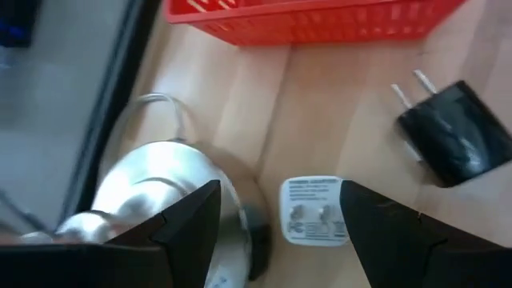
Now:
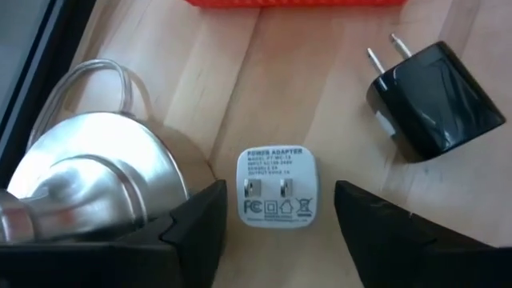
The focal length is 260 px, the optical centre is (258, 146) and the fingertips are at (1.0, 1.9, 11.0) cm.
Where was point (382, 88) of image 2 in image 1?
[407, 123]
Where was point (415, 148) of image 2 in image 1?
[438, 175]
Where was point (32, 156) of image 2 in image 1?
[112, 180]
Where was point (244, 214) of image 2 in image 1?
[288, 234]
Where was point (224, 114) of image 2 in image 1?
[265, 139]
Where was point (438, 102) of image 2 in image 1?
[459, 135]
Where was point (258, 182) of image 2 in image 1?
[299, 207]
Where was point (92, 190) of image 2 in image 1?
[162, 207]
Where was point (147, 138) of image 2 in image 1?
[202, 162]
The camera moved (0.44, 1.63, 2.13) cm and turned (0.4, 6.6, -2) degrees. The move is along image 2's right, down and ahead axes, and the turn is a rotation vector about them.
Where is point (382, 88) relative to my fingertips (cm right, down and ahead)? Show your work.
In image 1: (407, 123)
Lens distortion: small
Without the rotation = (407, 123) rotated by (-0.4, -6.6, 2) degrees = (370, 130)
Shift in y = 130 - 88 = 42 px
Pixels from centre = 130 - 146 = -16 px
Depth = (focal length · move down - pixels from centre · move ahead) / shift = (260 · 1.63 - (-16) · 2.13) / 42 = (423.8 - (-34.08)) / 42 = 457.88 / 42 = 10.9 cm
Right of the camera = (x - centre x) · depth / focal length = (382 - 258) · 10.9 / 260 = 5.2 cm
Down from the camera = (y - centre y) · depth / focal length = (88 - 146) · 10.9 / 260 = -2.4 cm
Offset = (right, down, depth) - fingertips = (5.2, -2.4, 10.9) - (1.0, 1.9, 11.0) = (4.2, -4.3, -0.1) cm
Between the fingers? no
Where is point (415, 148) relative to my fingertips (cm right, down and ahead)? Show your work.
In image 1: (438, 175)
Lens distortion: small
Without the rotation = (438, 175) rotated by (-0.4, -6.6, 2) degrees = (396, 180)
Shift in y = 180 - 148 = 32 px
Pixels from centre = 180 - 146 = 34 px
Depth = (focal length · move down - pixels from centre · move ahead) / shift = (260 · 1.63 - 34 · 2.13) / 32 = (423.8 - 72.42) / 32 = 351.38 / 32 = 11.0 cm
Right of the camera = (x - centre x) · depth / focal length = (415 - 258) · 11.0 / 260 = 6.6 cm
Down from the camera = (y - centre y) · depth / focal length = (148 - 146) · 11.0 / 260 = 0.1 cm
Offset = (right, down, depth) - fingertips = (6.6, 0.1, 11.0) - (1.0, 1.9, 11.0) = (5.6, -1.8, 0.0) cm
Between the fingers? no
